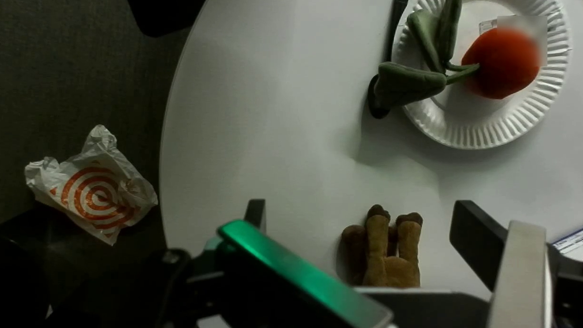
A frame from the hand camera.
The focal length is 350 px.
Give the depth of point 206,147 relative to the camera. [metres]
I'd say 0.444 m.
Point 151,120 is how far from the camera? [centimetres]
Approximately 145.2 cm.
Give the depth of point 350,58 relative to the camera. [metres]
0.428 m from the camera.
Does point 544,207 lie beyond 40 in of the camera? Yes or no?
No.
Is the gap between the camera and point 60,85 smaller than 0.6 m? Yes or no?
No.
